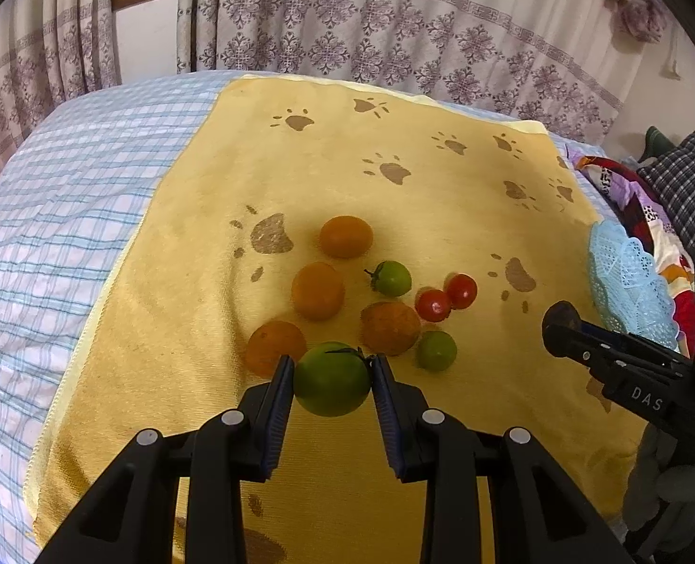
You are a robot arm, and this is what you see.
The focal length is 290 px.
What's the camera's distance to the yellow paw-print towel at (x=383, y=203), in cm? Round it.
29 centimetres, roughly.

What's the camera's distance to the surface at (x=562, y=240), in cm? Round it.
That's 32 centimetres.

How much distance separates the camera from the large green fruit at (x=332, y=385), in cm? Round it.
About 10 centimetres.

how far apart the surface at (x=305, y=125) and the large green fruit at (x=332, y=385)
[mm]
Close to 362 millimetres.

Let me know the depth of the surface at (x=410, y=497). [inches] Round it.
Roughly 6 inches from the viewpoint.

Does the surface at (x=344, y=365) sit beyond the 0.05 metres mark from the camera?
Yes.

